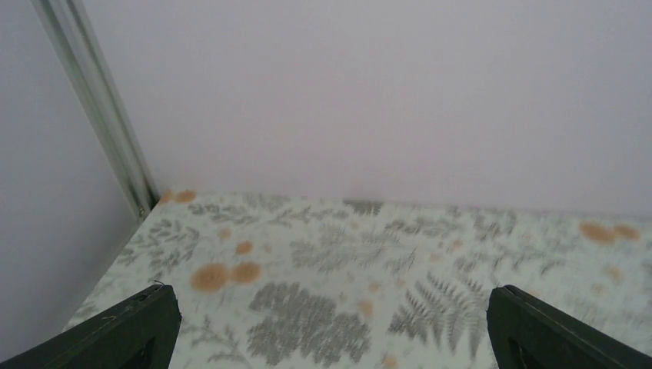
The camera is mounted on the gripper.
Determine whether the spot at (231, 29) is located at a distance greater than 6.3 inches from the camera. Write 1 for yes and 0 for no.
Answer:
1
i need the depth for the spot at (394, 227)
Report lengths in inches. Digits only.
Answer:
17.5
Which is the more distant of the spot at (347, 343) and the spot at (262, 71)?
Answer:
spot at (262, 71)
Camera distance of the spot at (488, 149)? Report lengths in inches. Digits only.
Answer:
16.4
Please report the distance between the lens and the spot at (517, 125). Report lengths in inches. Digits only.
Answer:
15.4
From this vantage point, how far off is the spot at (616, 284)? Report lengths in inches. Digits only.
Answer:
14.7
